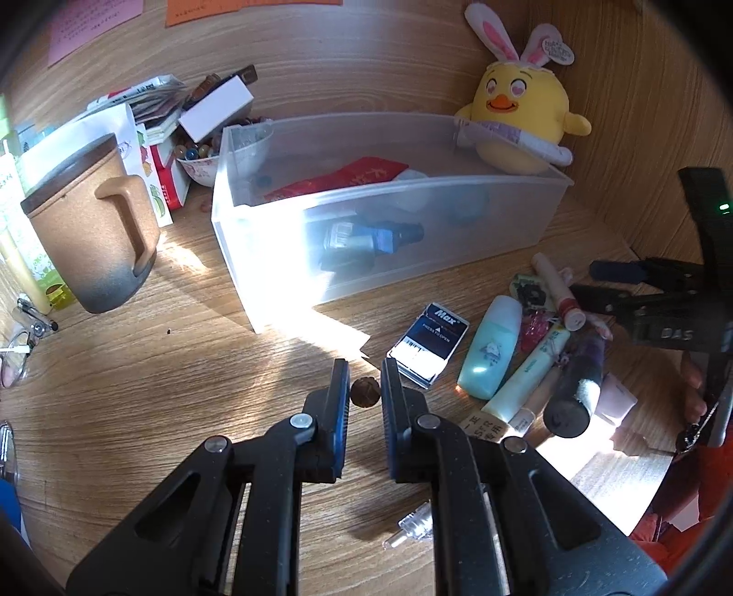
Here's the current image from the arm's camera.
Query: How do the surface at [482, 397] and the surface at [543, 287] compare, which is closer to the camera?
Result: Depth-wise, of the surface at [482, 397] and the surface at [543, 287], the nearer is the surface at [482, 397].
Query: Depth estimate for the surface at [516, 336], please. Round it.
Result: The camera sees the surface at [516, 336] at a depth of 15 cm.
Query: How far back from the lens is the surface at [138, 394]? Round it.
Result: The surface at [138, 394] is at a depth of 12 cm.
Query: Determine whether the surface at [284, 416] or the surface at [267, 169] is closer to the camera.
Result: The surface at [284, 416] and the surface at [267, 169] differ in depth, and the closer of them is the surface at [284, 416].
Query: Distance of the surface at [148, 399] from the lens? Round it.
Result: From the viewpoint of this photo, the surface at [148, 399] is 12 cm away.
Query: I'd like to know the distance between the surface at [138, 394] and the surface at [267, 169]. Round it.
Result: Straight-line distance, the surface at [138, 394] to the surface at [267, 169]: 22 cm.
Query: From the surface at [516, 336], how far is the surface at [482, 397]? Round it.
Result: A string stretched from the surface at [516, 336] to the surface at [482, 397] would measure 4 cm.
